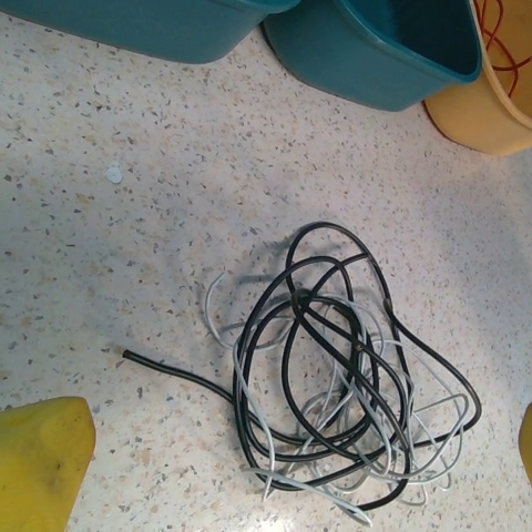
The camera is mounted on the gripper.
**Starting from the middle of the photo, should the arm slide right or left to avoid the yellow bin @ [478, 115]?**
left

**If this photo were printed and then turned round through a full circle, which side would the teal bin @ [381, 54] be on, left or right?**
right

